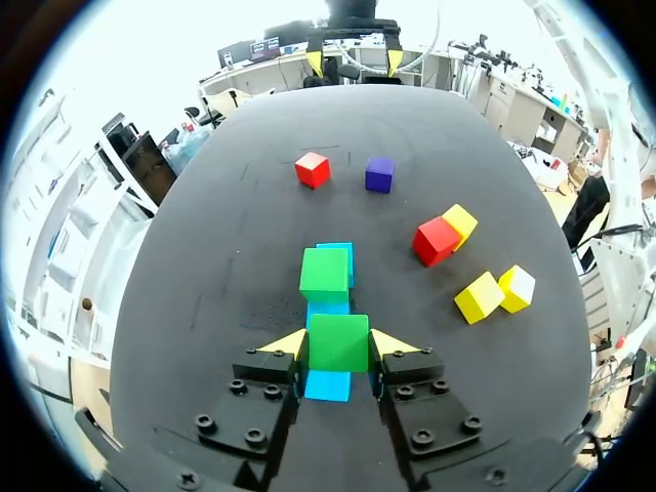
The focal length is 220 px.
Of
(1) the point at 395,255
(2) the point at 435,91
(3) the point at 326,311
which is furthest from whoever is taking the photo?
(2) the point at 435,91

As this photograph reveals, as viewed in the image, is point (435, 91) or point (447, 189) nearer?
point (447, 189)

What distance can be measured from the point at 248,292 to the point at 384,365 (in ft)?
0.523

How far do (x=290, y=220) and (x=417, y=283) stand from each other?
151 millimetres

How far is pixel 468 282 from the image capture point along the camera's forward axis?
18.3 centimetres

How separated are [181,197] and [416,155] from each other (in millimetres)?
391

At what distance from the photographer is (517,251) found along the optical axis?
7.56 inches

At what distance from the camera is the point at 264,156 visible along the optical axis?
318 millimetres

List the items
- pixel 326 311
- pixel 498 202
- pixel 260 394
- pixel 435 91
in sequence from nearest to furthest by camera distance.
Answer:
pixel 260 394 < pixel 326 311 < pixel 498 202 < pixel 435 91

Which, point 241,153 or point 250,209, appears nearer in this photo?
point 250,209

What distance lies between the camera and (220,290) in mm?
200

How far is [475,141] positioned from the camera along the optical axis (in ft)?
1.012

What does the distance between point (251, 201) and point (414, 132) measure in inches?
11.52

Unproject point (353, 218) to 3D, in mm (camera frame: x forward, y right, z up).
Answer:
(232, 16, 35)

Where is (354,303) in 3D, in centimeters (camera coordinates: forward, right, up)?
(18.5, 1.4, -4.7)

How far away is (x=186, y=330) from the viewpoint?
178mm

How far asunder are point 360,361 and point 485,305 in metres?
0.115

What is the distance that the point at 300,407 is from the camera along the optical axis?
0.141m

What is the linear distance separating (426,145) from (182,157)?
192.3 cm

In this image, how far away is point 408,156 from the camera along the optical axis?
0.286m

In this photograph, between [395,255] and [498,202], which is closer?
[395,255]

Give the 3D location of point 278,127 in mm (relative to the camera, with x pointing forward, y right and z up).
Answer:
(371, -120, 247)

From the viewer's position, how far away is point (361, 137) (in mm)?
319
